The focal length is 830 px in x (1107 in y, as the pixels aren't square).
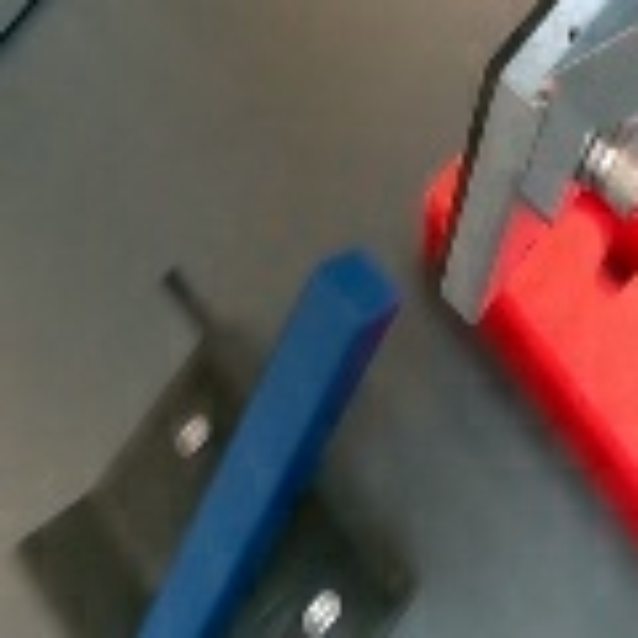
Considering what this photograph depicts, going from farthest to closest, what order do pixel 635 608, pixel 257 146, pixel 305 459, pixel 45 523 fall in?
pixel 257 146, pixel 45 523, pixel 635 608, pixel 305 459

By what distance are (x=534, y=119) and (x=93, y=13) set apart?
13.86 inches

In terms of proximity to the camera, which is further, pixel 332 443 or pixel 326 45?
pixel 326 45

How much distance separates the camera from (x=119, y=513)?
1.171 ft

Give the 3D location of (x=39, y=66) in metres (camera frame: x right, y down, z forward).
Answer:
(-0.144, -0.097, 0.409)

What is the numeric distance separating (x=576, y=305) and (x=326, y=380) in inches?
4.27

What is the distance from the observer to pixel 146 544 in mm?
354

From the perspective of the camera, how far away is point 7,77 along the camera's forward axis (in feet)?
1.343

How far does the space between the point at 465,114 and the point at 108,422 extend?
19.3 cm

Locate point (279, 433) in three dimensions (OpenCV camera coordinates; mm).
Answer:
(-13, 27, 267)

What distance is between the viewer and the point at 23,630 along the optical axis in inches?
14.10

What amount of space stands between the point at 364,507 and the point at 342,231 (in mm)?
92

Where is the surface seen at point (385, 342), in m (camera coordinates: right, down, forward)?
(0.028, 0.007, 0.367)

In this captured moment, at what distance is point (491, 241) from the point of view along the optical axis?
118mm

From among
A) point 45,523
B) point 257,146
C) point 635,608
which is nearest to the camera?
point 635,608

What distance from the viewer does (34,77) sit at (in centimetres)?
40.8

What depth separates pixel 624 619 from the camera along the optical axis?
339 millimetres

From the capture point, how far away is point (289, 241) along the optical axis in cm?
38.0

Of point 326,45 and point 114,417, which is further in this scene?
point 326,45

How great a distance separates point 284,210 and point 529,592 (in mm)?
158

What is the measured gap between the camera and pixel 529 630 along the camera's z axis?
0.341m

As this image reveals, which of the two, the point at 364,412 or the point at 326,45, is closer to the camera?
the point at 364,412

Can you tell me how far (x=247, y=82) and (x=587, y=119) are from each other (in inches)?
12.15
